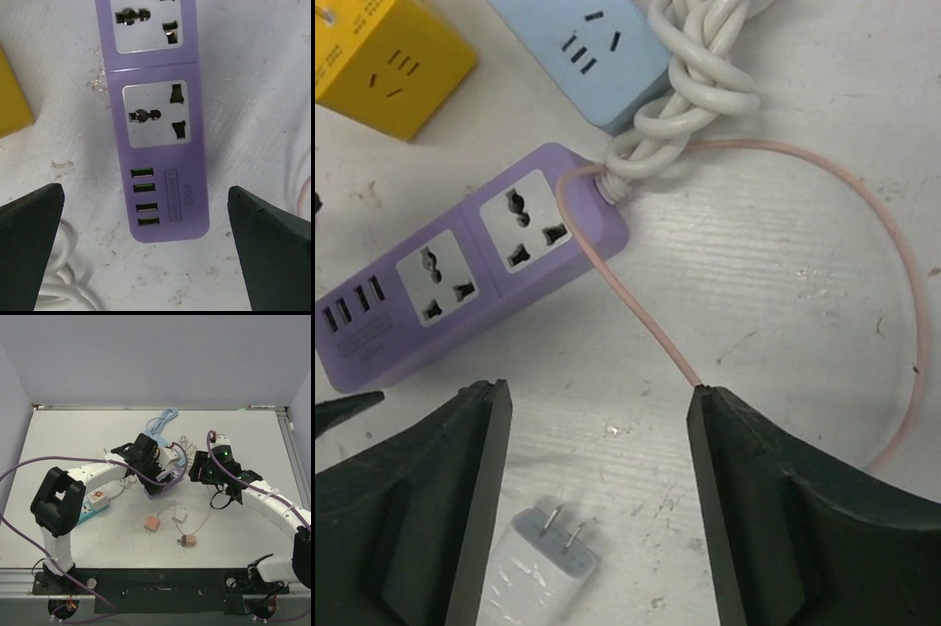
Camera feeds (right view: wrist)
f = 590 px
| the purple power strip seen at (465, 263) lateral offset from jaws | Left: 6 cm |
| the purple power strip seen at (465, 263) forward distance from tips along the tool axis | 10 cm |
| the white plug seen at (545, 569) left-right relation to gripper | Left |
